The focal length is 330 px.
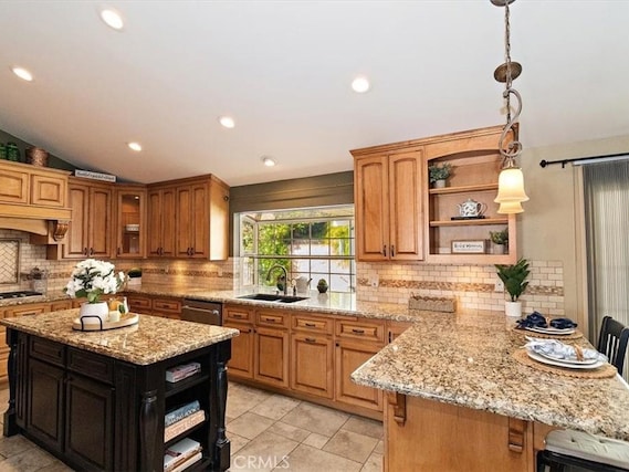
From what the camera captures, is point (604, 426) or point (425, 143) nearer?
point (604, 426)

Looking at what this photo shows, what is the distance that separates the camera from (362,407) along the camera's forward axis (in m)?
2.88

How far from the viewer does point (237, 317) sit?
140 inches

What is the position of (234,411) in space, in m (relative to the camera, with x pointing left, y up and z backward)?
(0.73, -1.62, -3.03)

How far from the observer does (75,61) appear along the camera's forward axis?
2.70 meters

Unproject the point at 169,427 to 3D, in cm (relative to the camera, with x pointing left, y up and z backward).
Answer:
(85, -113, -194)

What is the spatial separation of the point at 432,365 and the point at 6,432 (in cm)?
331

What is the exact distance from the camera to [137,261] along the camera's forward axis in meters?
5.34

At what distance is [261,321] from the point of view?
11.2 feet

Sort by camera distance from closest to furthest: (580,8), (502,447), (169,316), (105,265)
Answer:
(502,447)
(580,8)
(105,265)
(169,316)

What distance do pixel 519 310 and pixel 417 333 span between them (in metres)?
1.07

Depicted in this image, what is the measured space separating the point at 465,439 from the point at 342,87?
2.34 meters

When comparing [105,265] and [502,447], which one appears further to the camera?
[105,265]

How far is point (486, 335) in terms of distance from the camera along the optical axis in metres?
2.14

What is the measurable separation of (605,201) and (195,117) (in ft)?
11.8

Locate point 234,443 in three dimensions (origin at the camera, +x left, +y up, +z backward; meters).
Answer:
(0.61, -1.59, -2.53)

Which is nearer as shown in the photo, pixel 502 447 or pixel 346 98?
pixel 502 447

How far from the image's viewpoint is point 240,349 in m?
3.55

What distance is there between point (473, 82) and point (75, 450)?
360cm

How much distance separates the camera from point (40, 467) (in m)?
2.28

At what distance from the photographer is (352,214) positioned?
3.97 m

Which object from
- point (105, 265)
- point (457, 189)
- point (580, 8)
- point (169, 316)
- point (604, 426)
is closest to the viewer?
point (604, 426)

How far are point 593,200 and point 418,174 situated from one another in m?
1.34
